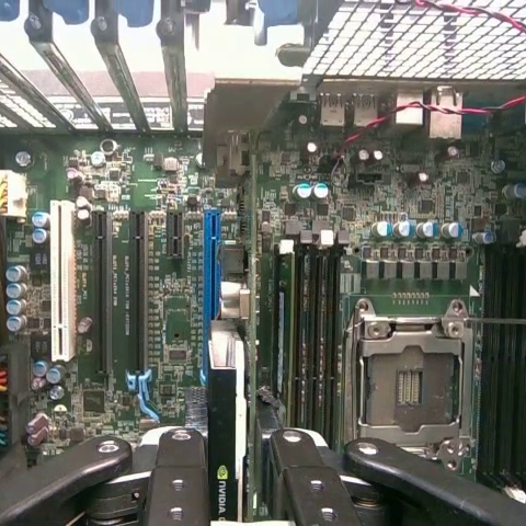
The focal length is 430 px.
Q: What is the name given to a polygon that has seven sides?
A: A heptagon
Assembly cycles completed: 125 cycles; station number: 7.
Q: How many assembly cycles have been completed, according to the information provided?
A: 125 cycles
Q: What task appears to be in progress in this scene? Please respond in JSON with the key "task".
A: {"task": "installing or removing a graphics card in a computer"}
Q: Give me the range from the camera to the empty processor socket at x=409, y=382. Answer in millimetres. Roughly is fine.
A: The empty processor socket at x=409, y=382 has a depth from the camera of 250 millimetres.
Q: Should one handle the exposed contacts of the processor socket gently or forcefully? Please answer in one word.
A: Gently
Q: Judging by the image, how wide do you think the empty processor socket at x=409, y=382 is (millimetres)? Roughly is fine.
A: A gripper closing on the empty processor socket at x=409, y=382 needs an opening of about 70 millimetres.
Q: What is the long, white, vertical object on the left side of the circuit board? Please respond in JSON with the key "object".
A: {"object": "expansion slot"}
